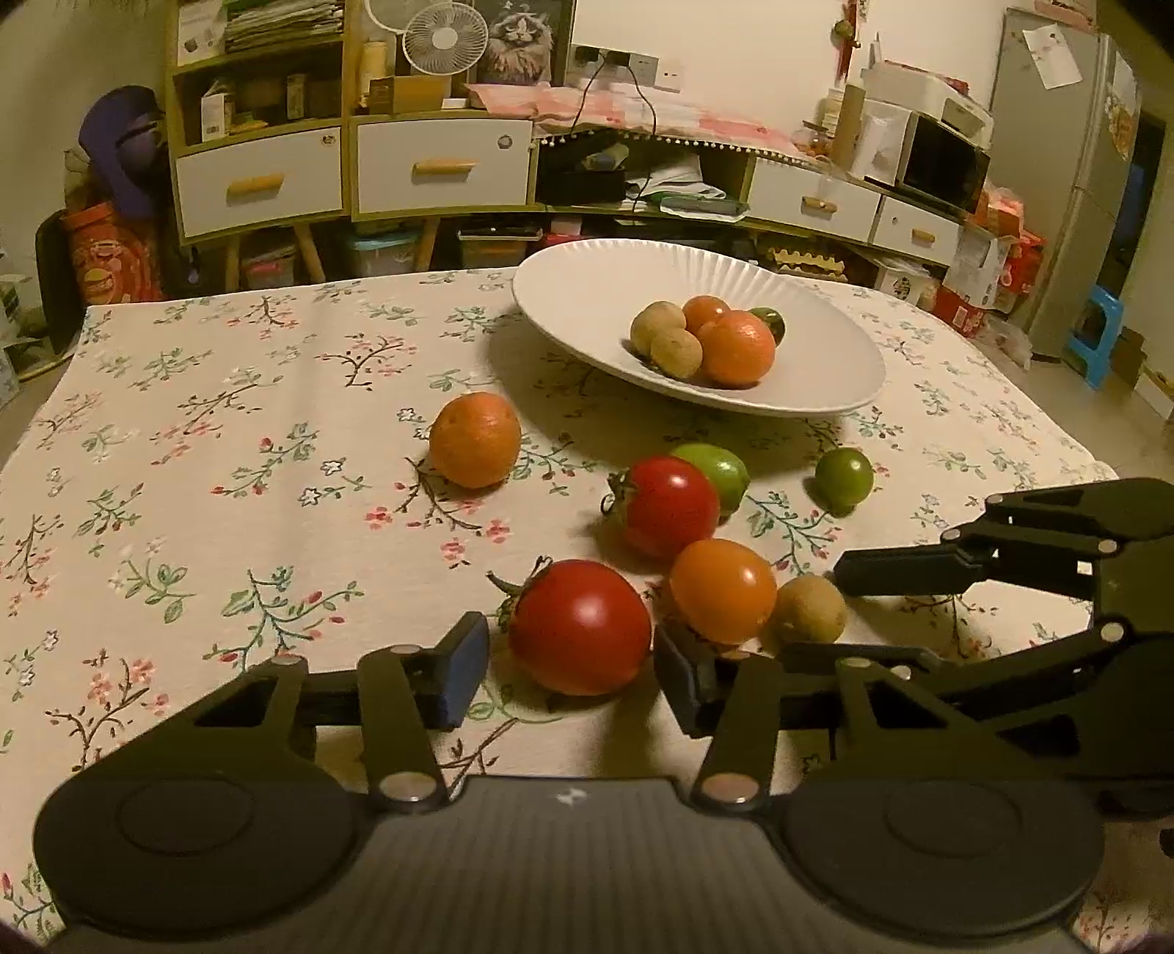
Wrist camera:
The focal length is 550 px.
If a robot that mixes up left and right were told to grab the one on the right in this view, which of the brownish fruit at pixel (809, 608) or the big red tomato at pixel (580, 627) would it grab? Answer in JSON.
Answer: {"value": "the big red tomato"}
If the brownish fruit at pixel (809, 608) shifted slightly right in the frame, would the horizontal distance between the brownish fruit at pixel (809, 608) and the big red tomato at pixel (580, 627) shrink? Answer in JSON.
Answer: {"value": "no"}
